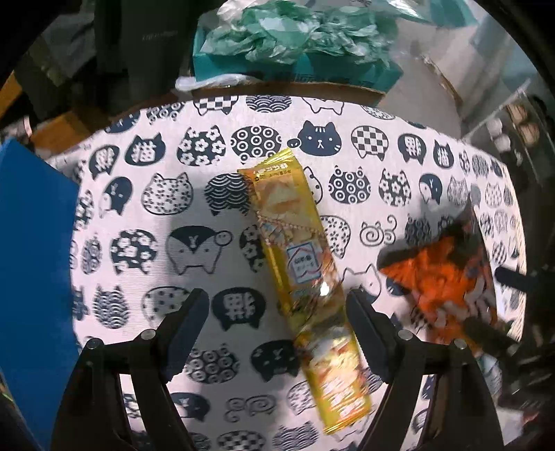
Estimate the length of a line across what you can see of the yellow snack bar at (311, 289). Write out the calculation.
True span ≈ 4.0 cm
Edge pixels: (278, 300), (339, 281)
Span in the image = sqrt((339 - 278)^2 + (300 - 281)^2) = 64 px
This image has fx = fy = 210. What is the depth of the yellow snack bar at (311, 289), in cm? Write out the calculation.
Distance from the camera = focal length * true span / span in the image = 210 * 4.0 / 64 = 13.1 cm
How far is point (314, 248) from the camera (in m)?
0.132
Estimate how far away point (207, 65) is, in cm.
20.8
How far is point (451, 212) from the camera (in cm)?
18.6
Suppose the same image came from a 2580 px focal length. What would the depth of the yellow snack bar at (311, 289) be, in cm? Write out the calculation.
Distance from the camera = focal length * true span / span in the image = 2580 * 4.0 / 64 = 161.2 cm
